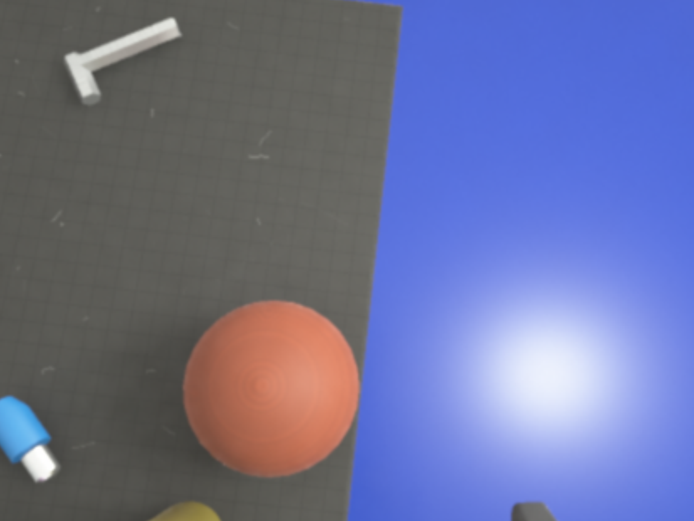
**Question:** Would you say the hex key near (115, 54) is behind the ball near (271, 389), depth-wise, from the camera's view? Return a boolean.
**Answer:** True

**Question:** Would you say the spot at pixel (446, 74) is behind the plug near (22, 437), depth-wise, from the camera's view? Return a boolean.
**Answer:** True

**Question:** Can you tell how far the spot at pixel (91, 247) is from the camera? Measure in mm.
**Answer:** Around 279 mm.

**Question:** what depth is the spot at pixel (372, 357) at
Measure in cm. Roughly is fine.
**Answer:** Around 95 cm.

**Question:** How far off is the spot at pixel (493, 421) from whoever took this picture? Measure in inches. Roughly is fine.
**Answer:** Around 37 in.

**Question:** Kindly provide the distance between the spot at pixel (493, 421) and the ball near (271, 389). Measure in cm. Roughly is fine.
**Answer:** Around 80 cm.

